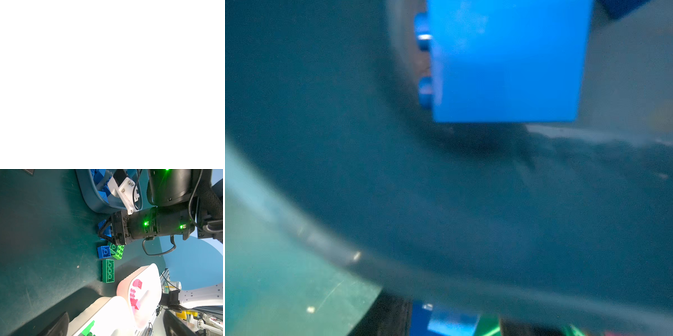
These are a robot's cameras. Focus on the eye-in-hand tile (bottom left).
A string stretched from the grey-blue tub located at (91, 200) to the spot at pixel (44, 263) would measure 17.2 cm.
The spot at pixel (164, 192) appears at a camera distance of 12.3 cm.
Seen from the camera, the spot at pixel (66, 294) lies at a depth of 20.7 cm.
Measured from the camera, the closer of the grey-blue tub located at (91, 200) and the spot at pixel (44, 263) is the spot at pixel (44, 263).
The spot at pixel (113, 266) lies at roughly 28.7 cm from the camera.
